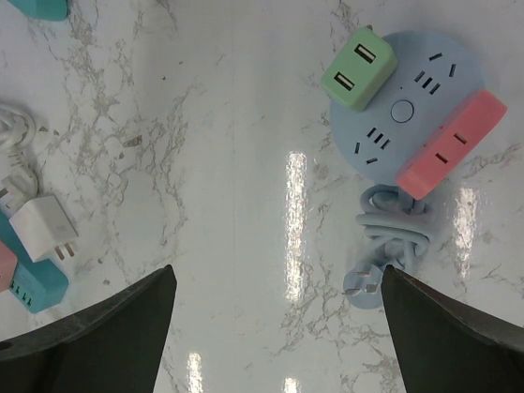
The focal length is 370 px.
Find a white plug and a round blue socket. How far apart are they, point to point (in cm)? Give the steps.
White plug: at (41, 224), depth ≈ 39.3 cm
Round blue socket: at (437, 74), depth ≈ 23.1 cm
Gap in the image plane ≈ 37.0 cm
Depth gap = 39.3 - 23.1 = 16.2 cm
Straight-line distance = √(gap in the image plane² + depth gap²) = √(37.0² + 16.2²) = 40.4 cm
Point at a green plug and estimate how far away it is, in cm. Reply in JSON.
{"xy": [364, 65], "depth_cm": 20.3}
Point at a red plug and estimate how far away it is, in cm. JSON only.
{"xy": [478, 114], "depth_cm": 17.9}
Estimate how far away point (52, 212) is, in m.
0.40
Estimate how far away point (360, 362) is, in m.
0.33
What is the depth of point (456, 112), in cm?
20.4
